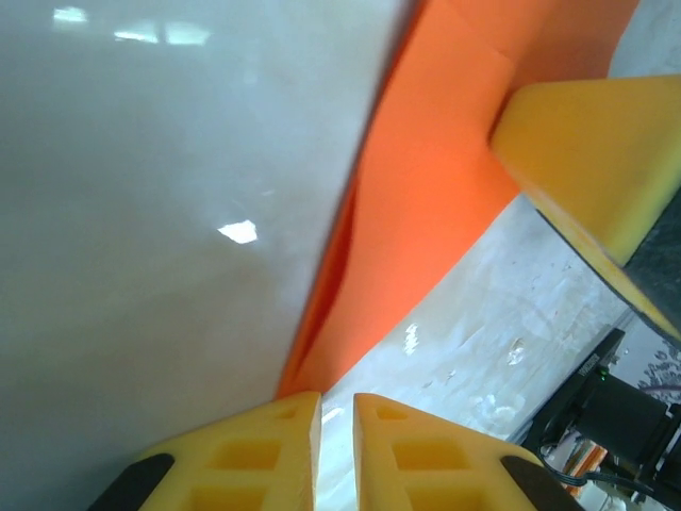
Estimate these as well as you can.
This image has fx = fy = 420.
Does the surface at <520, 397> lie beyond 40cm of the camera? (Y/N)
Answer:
N
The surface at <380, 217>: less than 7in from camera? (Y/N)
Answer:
Y
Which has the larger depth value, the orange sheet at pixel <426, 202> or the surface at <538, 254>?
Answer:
the surface at <538, 254>
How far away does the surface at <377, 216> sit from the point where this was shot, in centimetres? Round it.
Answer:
8cm
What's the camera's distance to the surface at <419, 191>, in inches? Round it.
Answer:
3in
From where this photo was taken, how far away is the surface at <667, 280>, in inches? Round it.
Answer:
3in
